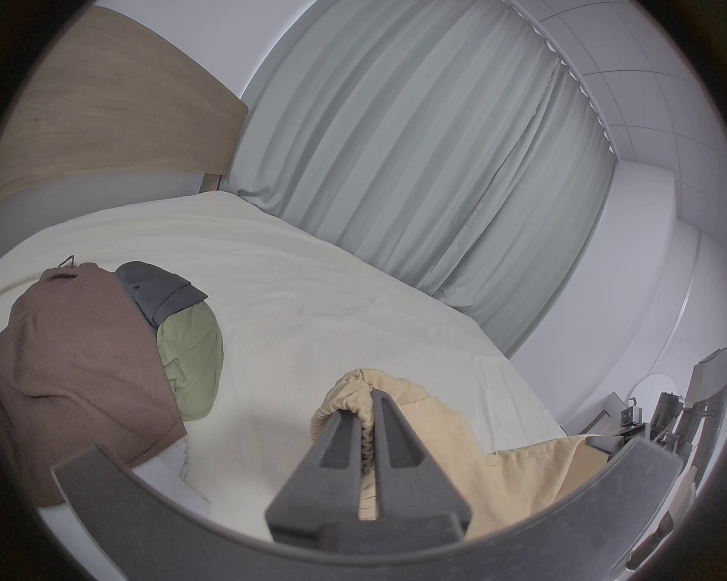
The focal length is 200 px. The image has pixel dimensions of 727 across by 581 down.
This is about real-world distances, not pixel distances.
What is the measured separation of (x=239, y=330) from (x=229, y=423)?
0.152 metres

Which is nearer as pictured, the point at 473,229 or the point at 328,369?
the point at 328,369

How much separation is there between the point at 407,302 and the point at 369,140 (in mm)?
843

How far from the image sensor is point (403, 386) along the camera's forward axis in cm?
10.0

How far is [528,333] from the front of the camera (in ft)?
5.144

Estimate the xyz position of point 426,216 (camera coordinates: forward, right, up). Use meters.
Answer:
(1.111, 0.380, 0.449)

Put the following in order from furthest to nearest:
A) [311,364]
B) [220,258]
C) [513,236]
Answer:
1. [513,236]
2. [220,258]
3. [311,364]

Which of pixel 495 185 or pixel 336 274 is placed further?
pixel 495 185

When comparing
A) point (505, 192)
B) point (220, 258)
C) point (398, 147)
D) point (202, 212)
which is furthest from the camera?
point (505, 192)

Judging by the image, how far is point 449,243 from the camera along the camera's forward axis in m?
1.184

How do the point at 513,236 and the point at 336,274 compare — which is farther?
the point at 513,236

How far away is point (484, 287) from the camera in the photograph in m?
1.328

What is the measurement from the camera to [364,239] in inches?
44.43

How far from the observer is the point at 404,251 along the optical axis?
1216 mm

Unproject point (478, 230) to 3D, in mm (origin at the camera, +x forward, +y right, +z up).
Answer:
(1112, 734, 390)

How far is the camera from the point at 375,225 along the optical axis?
109.7cm

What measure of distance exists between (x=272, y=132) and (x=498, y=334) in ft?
7.338

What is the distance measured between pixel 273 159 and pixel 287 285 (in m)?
0.805

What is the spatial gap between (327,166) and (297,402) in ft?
3.542

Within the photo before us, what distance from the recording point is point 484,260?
4.048 feet

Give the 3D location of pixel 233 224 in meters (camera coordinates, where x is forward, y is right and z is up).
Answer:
(0.594, -0.457, 0.236)

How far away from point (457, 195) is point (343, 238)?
0.744 meters

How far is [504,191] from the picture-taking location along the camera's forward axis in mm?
994
